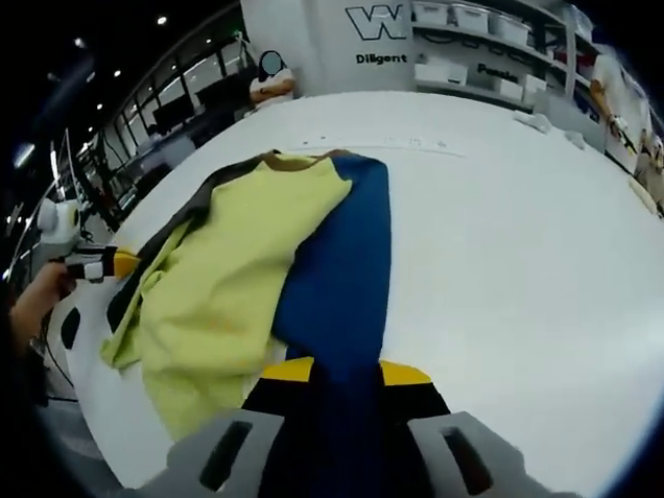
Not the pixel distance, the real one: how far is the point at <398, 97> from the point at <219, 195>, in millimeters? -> My estimate is 638 mm.
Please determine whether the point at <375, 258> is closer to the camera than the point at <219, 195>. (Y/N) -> Y
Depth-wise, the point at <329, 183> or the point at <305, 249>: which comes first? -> The point at <305, 249> is closest.
